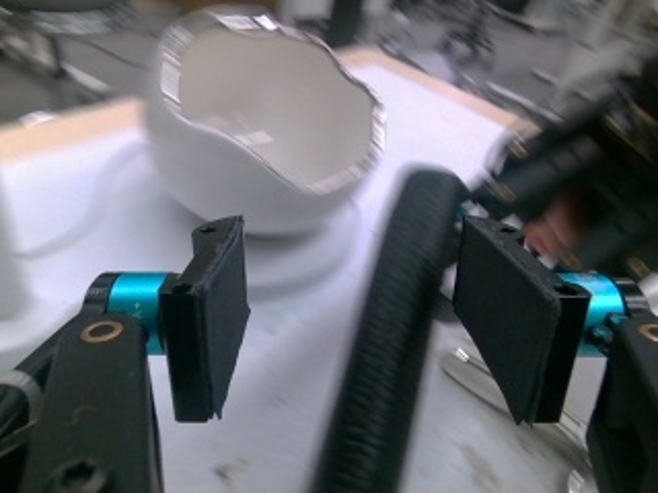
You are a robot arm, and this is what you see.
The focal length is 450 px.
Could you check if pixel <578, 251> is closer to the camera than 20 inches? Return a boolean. True
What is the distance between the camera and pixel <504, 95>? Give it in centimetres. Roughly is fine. 258 centimetres
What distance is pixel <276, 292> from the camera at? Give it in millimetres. 251 millimetres
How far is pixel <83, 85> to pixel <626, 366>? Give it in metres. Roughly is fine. 1.85 metres
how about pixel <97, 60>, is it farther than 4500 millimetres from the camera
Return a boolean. False
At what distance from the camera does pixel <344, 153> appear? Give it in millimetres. 288 millimetres
